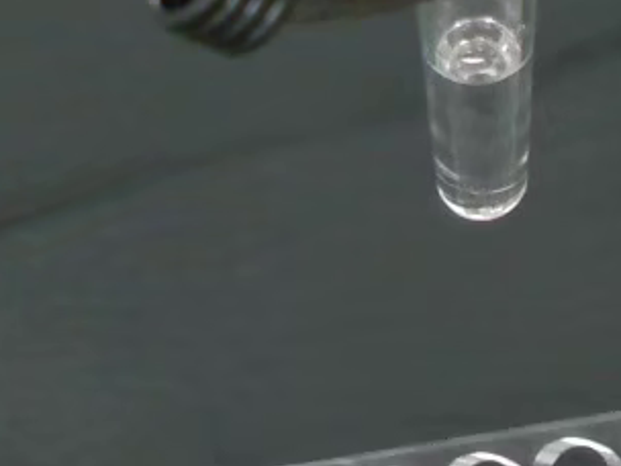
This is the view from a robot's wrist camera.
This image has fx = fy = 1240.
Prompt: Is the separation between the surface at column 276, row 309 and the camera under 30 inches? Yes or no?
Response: Yes

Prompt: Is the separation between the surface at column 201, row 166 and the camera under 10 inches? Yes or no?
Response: No

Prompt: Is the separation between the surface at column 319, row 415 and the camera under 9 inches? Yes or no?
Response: No

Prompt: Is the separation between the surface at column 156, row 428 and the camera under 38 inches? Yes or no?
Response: Yes

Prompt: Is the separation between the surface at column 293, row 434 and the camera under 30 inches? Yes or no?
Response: Yes

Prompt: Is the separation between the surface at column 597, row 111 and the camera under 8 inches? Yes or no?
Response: No

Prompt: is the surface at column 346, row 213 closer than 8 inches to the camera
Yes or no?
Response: No

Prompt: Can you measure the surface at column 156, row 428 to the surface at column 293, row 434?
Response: ~1.9 inches

